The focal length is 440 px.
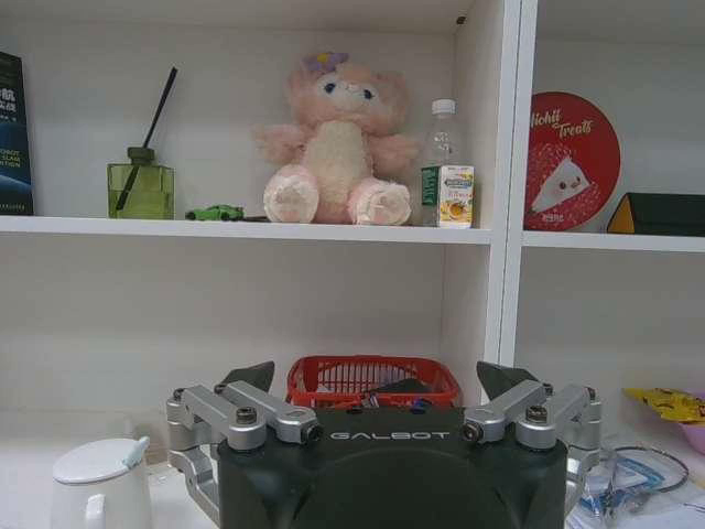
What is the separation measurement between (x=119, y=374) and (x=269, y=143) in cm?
49.4

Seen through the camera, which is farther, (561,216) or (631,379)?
(631,379)

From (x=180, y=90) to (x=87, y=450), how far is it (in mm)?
562

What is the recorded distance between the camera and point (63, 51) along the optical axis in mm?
706

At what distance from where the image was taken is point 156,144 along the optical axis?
28.84 inches

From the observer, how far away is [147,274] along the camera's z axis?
0.75 m

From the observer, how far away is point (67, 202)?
28.90 inches

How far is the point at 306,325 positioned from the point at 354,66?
0.43 metres

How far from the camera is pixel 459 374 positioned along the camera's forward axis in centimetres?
64.3

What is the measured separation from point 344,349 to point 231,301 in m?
0.22

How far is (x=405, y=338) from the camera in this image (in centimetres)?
77.6

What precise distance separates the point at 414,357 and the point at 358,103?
0.44 m

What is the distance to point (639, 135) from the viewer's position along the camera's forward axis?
29.36 inches

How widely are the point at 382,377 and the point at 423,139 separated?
1.362 ft

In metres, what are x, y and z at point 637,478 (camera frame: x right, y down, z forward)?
(0.367, 0.269, 0.557)

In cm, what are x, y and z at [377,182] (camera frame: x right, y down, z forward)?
(3.1, -11.7, 57.3)

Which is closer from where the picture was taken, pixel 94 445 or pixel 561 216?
pixel 94 445

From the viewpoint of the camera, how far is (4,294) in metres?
0.75

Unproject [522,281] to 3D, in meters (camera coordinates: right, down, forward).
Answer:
(0.301, 0.018, 0.770)

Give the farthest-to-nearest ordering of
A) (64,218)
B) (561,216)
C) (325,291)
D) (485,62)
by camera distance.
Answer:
(325,291) > (561,216) > (485,62) > (64,218)

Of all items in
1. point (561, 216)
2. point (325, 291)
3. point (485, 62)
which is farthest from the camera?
point (325, 291)

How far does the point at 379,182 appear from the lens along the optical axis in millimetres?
570

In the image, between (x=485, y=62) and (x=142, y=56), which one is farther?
(x=142, y=56)
